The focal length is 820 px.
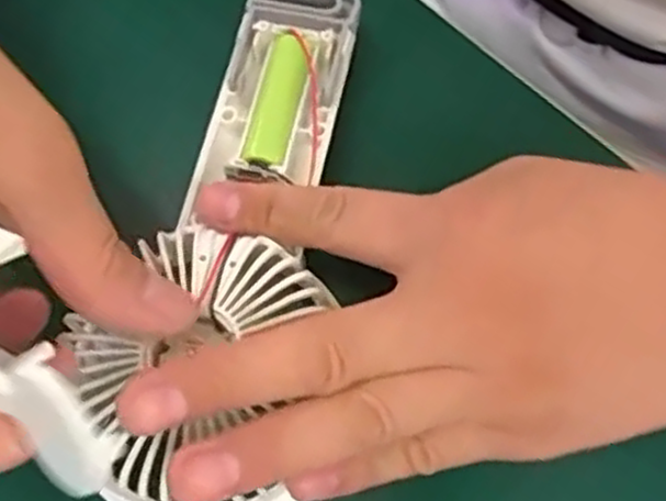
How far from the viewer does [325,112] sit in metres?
0.273

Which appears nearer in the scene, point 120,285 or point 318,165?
point 120,285

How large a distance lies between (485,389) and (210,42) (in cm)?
27.1

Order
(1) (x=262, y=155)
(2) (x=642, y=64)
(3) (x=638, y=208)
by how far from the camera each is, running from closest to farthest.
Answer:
(3) (x=638, y=208), (1) (x=262, y=155), (2) (x=642, y=64)

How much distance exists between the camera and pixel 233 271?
0.766 ft

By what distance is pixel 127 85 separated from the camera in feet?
1.368

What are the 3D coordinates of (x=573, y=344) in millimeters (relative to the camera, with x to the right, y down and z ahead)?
(63, 24, 214)

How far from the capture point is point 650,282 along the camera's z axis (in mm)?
213

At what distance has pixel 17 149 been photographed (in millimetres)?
190

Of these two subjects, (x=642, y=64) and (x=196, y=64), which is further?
(x=196, y=64)

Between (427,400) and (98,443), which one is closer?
(98,443)

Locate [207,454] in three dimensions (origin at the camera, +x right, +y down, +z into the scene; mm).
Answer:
(-30, 48, 200)

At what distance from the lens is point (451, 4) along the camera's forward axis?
40.9 cm

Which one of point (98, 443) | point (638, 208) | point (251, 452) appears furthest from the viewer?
point (638, 208)

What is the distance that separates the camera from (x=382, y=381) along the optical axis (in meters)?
0.211

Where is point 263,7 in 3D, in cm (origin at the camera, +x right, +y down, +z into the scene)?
(-2.4, -8.6, 28.4)

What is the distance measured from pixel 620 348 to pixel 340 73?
129mm

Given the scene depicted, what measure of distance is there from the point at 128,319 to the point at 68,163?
42 mm

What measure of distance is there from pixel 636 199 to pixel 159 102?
27.2 centimetres

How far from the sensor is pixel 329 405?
8.24 inches

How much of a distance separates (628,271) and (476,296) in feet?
0.133

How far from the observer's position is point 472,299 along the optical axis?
215 millimetres
